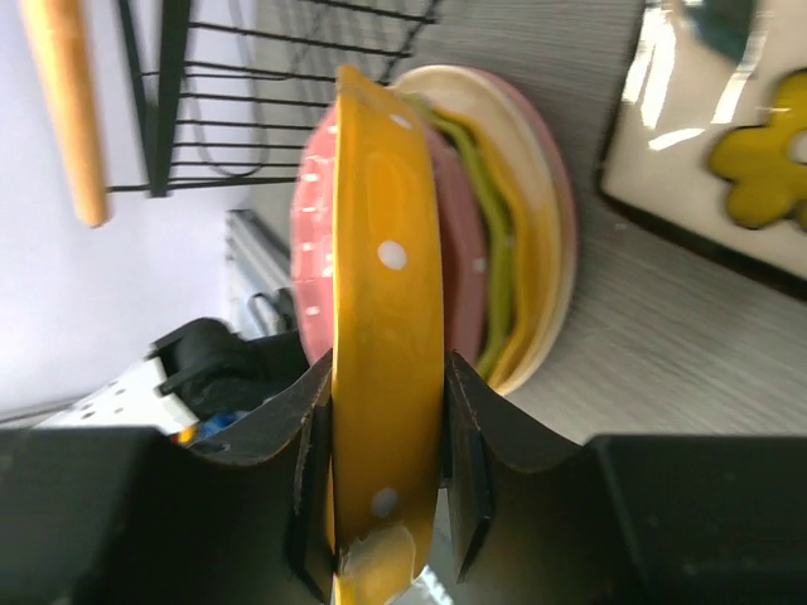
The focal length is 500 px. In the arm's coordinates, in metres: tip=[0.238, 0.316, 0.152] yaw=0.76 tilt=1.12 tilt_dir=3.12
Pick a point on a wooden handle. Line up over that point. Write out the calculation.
Wooden handle: at (54, 22)
Going straight down, the gripper lands at: (645, 311)
Offset right in the image ≈ -0.110 m
Offset up in the image ≈ 0.111 m
Image right, in the arm's axes = (cos(yaw), sin(yaw)) = (cos(0.76), sin(0.76)) = (0.725, 0.689)
Image up, in the arm's axes = (-sin(yaw), cos(yaw)) = (-0.689, 0.725)
Move = offset right * image right + offset up * image up = -0.110 * (0.725, 0.689) + 0.111 * (-0.689, 0.725) = (-0.156, 0.005) m
Goal = tip + move = (0.238, 0.316) + (-0.156, 0.005) = (0.082, 0.321) m
Distance to move = sqrt((-0.156)^2 + 0.005^2) = 0.156 m
Lined up before moving (within 0.02 m)? 0.156 >= 0.02, so no
